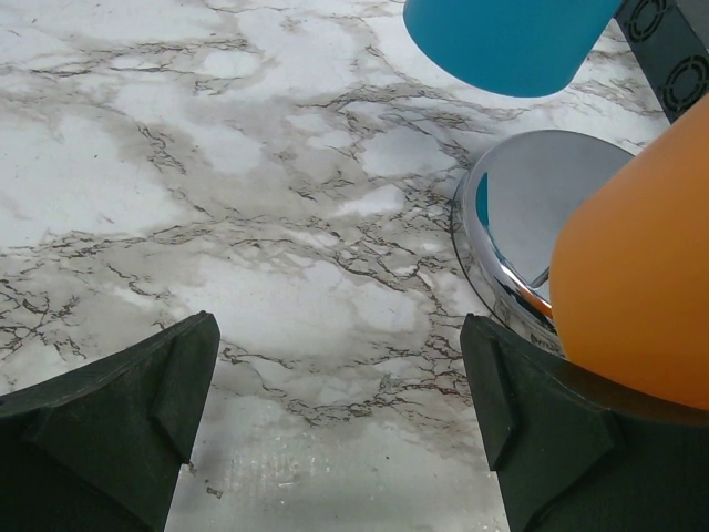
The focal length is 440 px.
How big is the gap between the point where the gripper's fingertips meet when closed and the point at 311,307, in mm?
58

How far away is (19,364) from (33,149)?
11.6 centimetres

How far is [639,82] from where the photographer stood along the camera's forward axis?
13.34 inches

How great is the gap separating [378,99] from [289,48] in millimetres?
72

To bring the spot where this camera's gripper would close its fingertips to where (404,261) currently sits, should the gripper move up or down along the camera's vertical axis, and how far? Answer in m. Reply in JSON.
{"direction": "up", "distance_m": 0.024}

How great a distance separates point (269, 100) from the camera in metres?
0.27

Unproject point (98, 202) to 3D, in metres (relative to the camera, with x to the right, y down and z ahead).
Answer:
(-0.129, -0.034, 0.213)

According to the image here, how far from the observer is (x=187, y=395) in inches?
5.03

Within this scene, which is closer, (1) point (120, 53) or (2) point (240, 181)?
(2) point (240, 181)

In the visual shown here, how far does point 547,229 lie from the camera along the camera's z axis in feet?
0.73

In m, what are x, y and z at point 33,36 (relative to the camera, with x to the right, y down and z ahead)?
(-0.196, -0.142, 0.260)

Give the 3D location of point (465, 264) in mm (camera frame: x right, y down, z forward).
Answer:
(56, -4, 225)

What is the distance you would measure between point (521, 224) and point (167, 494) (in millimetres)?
191

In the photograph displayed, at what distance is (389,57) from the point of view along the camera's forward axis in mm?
304

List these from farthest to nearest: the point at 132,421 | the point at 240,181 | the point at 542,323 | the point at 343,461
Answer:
the point at 240,181
the point at 542,323
the point at 343,461
the point at 132,421

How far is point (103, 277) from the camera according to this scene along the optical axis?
0.643ft

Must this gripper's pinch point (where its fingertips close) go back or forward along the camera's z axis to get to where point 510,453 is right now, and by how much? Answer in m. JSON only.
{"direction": "back", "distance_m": 0.038}

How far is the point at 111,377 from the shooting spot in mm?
90

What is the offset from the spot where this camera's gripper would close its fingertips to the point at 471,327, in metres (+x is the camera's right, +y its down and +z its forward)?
(0.046, 0.001, 0.001)

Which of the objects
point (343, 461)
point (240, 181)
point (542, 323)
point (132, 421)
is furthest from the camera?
point (240, 181)

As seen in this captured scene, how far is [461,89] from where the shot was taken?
0.30 metres

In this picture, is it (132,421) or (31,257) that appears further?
(31,257)

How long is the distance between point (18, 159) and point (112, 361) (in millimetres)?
183

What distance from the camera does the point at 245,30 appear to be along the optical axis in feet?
0.96

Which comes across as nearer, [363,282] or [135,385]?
[135,385]

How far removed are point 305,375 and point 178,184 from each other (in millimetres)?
121

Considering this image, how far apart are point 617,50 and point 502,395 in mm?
368
